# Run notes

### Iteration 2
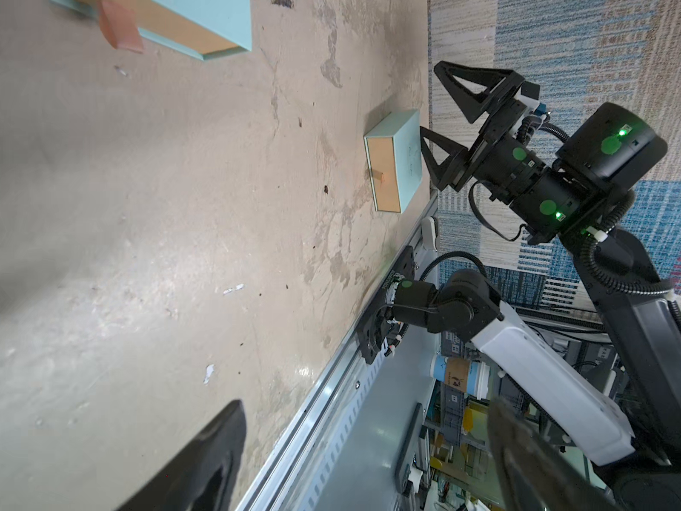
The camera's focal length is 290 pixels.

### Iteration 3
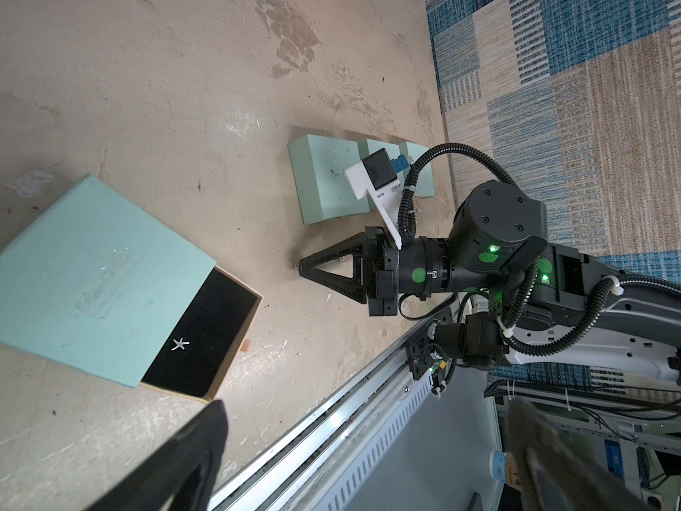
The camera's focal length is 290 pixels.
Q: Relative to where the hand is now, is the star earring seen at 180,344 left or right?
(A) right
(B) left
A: B
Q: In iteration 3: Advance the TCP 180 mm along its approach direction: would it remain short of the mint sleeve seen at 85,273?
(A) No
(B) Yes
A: A
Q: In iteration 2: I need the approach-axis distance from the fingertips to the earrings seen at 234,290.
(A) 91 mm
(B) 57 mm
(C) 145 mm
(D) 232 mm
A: A
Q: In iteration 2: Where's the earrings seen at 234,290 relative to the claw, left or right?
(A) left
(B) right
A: A
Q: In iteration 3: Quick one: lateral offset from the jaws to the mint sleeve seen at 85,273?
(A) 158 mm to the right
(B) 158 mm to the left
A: B
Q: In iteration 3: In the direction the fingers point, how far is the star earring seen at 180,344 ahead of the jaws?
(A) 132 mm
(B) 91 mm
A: B
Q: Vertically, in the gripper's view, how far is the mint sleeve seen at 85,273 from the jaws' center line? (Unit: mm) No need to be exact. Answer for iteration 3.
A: 4 mm up
